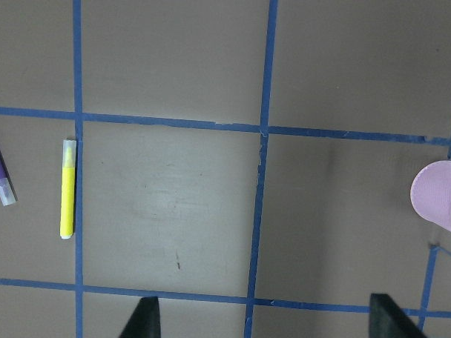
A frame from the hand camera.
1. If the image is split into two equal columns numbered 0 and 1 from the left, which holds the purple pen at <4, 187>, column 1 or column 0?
Column 0.
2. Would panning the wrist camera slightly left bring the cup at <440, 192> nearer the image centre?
No.
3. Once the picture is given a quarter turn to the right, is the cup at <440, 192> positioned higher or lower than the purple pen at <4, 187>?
Lower.
